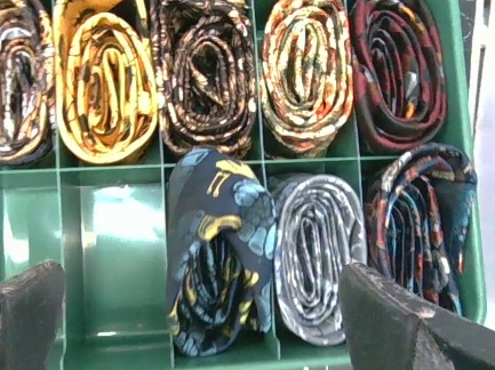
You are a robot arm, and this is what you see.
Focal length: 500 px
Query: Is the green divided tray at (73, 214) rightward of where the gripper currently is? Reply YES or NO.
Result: NO
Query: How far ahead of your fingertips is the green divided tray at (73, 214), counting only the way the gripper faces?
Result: Looks like 12.6cm.
